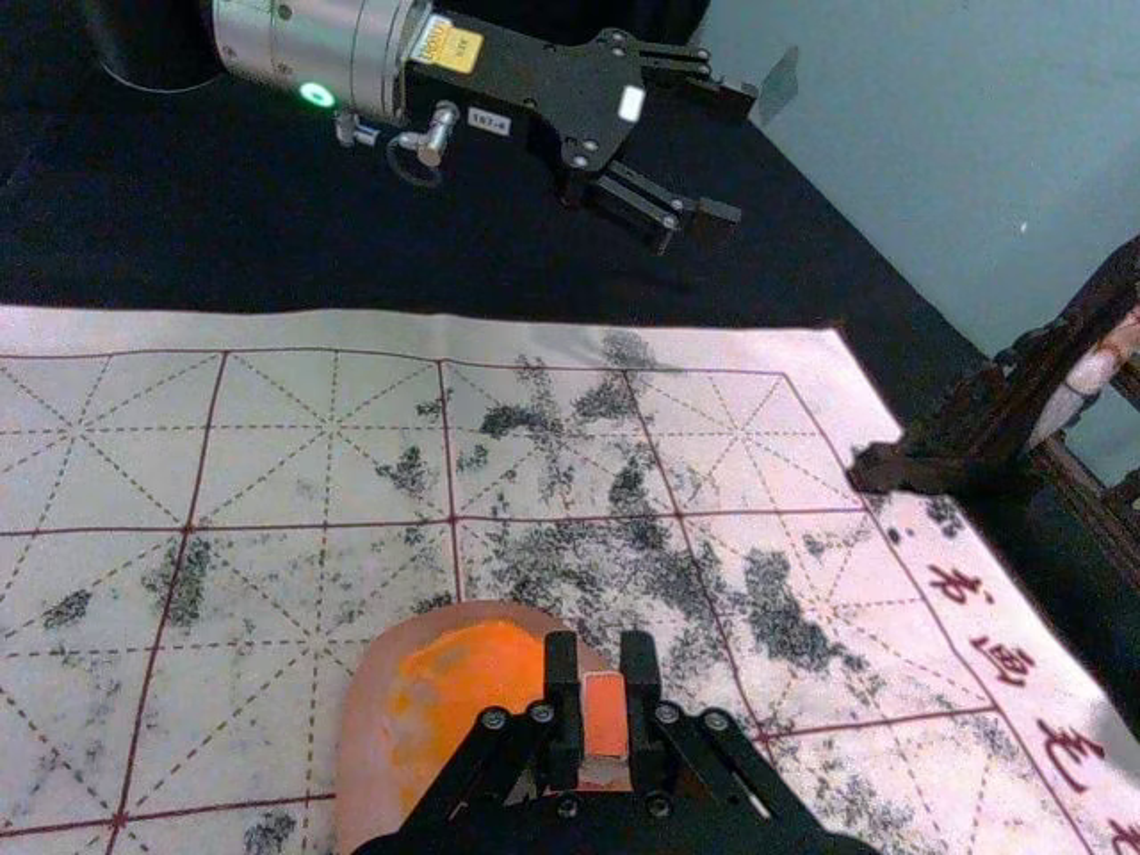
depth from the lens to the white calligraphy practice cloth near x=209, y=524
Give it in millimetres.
263mm
